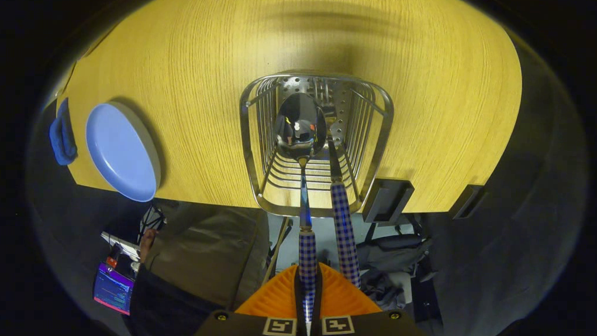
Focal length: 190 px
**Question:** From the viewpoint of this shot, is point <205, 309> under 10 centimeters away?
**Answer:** No.

